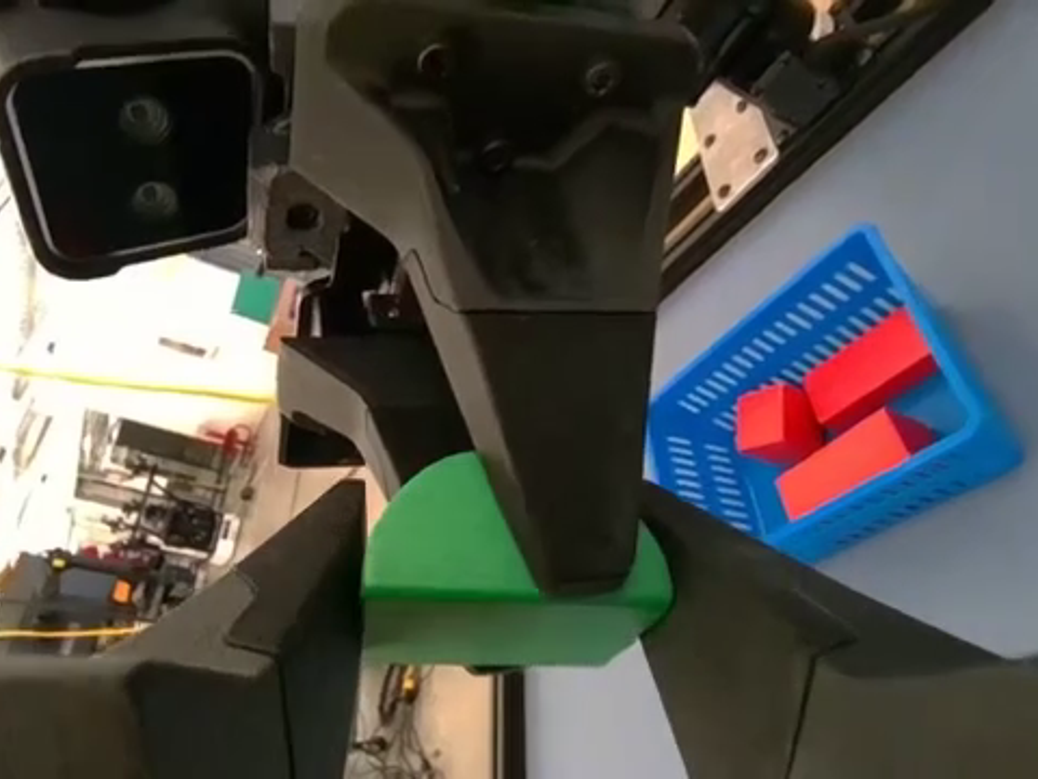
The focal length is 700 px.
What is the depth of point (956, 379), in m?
0.243
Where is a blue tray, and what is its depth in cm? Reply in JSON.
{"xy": [850, 288], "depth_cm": 31.9}
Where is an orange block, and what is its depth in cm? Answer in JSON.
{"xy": [889, 436], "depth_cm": 28.4}
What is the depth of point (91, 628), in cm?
272.5
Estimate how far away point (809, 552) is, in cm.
31.7
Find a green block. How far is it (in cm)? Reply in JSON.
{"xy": [457, 606], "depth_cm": 8.7}
